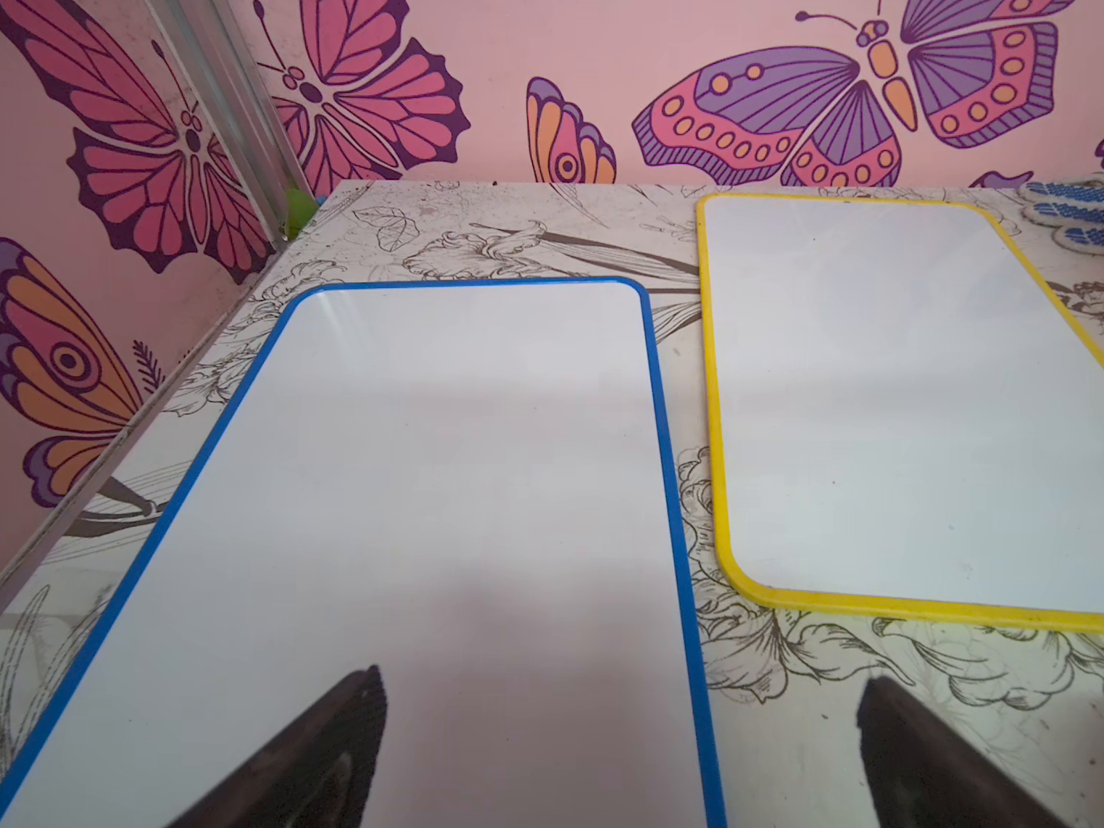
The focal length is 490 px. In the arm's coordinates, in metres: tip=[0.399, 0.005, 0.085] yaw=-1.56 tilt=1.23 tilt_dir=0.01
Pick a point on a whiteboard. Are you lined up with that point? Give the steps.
Whiteboard: at (425, 509)
Going straight down, the gripper lands at: (621, 781)
Gap right in the picture ≈ -0.083 m
Gap up in the picture ≈ 0.088 m
Picture right, in the arm's axes = (cos(yaw), sin(yaw)) = (cos(-1.56), sin(-1.56)) = (0.011, -1.000)
Picture up, in the arm's axes = (-sin(yaw), cos(yaw)) = (1.000, 0.011)
Move = gap right × picture right + gap up × picture up = -0.083 × (0.011, -1.000) + 0.088 × (1.000, 0.011) = (0.087, 0.084) m
Goal = tip + move = (0.399, 0.005) + (0.087, 0.084) = (0.486, 0.089) m
Length of the move = √(0.087² + 0.084²) = 0.121 m
Lined up (within 0.02 m)? 0.121 ≥ 0.02, so no
